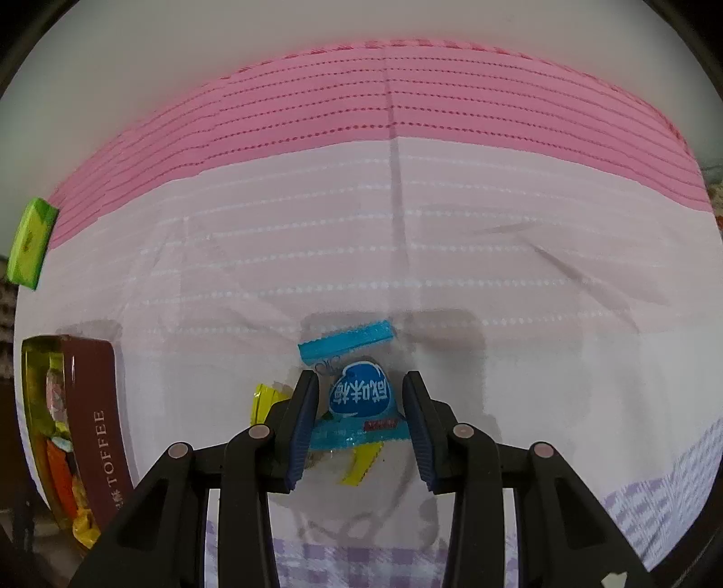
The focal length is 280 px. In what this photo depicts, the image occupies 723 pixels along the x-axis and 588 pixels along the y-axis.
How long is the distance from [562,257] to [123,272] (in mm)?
310

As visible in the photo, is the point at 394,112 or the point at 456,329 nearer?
the point at 456,329

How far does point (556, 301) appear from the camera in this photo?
12.6 cm

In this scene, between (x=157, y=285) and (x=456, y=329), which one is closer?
(x=456, y=329)

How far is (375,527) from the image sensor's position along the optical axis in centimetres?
11.3

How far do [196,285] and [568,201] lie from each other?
0.805 ft

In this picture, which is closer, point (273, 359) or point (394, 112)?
point (273, 359)

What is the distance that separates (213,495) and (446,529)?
0.138m

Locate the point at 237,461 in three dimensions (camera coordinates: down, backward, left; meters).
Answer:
(0.042, -0.061, 0.033)

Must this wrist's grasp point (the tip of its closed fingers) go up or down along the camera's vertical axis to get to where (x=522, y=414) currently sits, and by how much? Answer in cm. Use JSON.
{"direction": "down", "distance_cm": 1.9}

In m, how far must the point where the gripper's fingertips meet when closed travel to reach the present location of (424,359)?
0.032

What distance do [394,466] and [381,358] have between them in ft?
0.181

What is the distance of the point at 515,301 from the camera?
12.9 centimetres

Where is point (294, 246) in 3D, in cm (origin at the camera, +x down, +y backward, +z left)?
(-3.3, -14.6, 3.5)

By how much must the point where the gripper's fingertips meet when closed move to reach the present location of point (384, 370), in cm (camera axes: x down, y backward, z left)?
(-0.6, 0.0, -1.1)

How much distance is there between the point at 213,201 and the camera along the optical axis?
6.29 inches

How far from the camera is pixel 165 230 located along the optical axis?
0.529 feet

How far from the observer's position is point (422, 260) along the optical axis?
0.137 m

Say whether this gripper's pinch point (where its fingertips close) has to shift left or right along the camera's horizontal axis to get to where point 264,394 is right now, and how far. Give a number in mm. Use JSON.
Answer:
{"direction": "left", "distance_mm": 49}

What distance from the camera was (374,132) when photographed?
156 millimetres

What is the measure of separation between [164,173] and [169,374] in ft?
0.550

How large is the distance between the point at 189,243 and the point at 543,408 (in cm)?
23.5

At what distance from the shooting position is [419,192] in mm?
145

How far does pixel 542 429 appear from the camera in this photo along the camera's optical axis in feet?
0.374

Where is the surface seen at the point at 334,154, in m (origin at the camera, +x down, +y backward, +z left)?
(-0.095, -0.156, 0.016)
